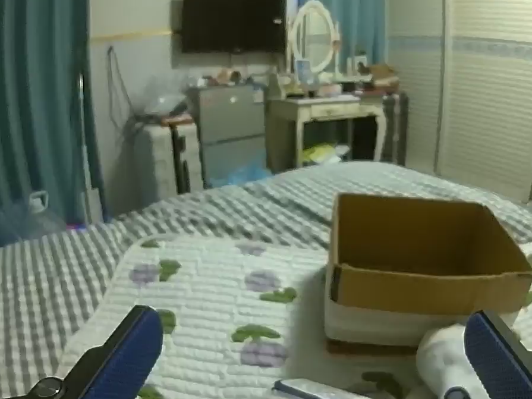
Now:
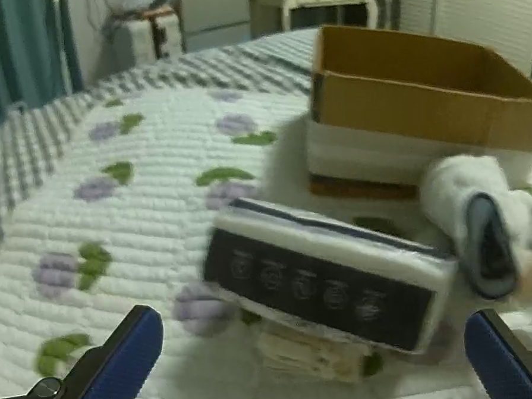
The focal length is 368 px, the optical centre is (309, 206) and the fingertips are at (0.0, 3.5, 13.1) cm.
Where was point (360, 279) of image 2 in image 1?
out of view
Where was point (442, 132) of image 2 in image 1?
[435, 308]
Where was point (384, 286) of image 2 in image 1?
out of view
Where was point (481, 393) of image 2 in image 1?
out of view
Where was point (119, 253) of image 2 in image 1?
[169, 395]
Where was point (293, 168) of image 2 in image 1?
[313, 327]
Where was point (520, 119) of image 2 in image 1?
[502, 290]
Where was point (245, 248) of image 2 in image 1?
out of view
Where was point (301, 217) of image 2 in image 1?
out of view
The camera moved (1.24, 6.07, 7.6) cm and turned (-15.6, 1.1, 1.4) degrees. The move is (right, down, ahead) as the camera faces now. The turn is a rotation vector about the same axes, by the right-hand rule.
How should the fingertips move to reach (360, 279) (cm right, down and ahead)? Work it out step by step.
Same point in image 1: out of view, so can't triangulate
Estimated depth ≈ 15.5 cm
Right of the camera = (x − centre x) × depth ÷ focal length = (360 − 309) × 15.5 ÷ 368 = 2.1 cm
Down from the camera = (y − centre y) × depth ÷ focal length = (279 − 206) × 15.5 ÷ 368 = 3.1 cm
From the fingertips = (right, down, depth) − fingertips = (2.1, 3.1, 15.5) − (0.0, 3.5, 13.1) = (2.1, -0.4, 2.4) cm
Would the fingertips close on that exact spot? no
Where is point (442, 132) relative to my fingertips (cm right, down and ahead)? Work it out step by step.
Same point in image 1: (435, 308)
Lens distortion: too large to triangulate
Estimated depth ≈ 27.3 cm
Right of the camera ≈ 10.5 cm
Down from the camera ≈ -5.9 cm
From the fingertips = (right, down, depth) − fingertips = (10.5, -5.9, 27.3) − (0.0, 3.5, 13.1) = (10.5, -9.4, 14.2) cm
Would the fingertips close on that exact spot? no
